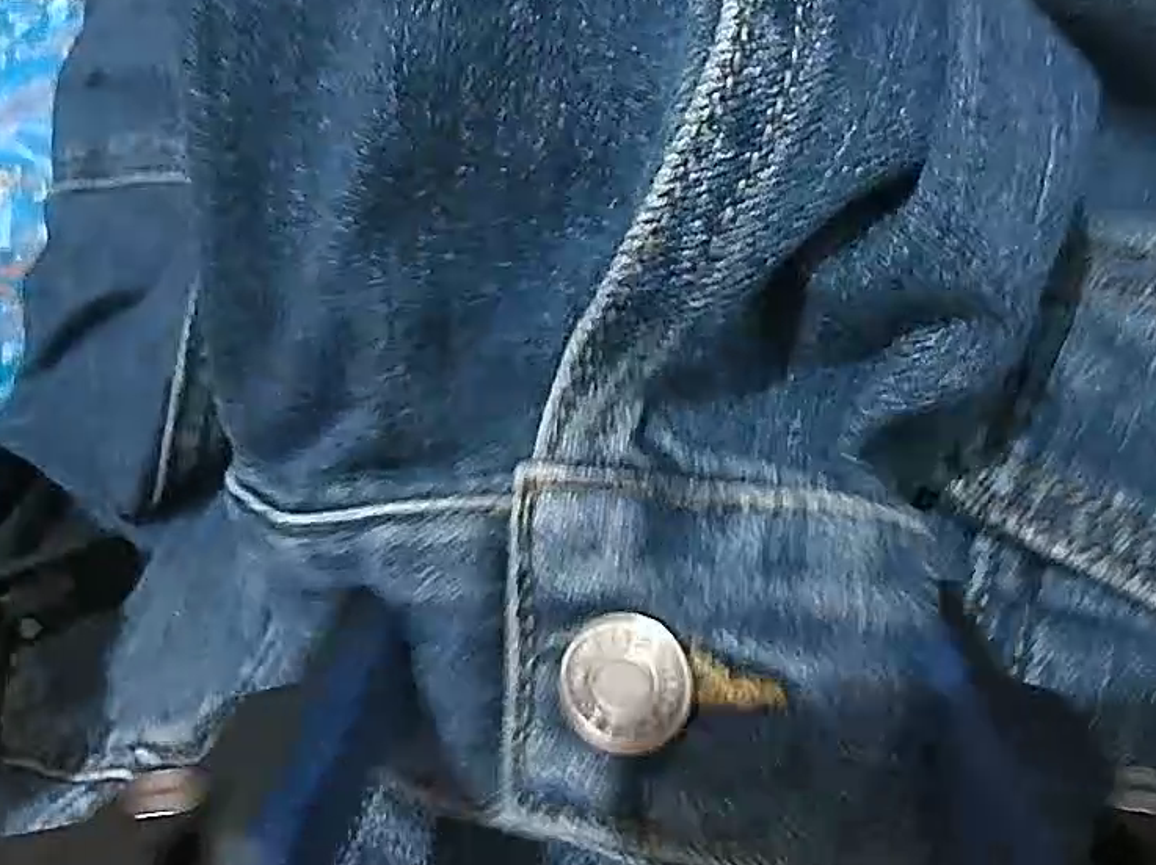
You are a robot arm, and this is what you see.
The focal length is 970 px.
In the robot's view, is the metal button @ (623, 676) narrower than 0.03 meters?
Yes.

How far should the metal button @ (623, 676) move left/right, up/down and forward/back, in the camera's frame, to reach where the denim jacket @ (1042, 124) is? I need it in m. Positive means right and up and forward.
(0.051, 0.065, 0.001)

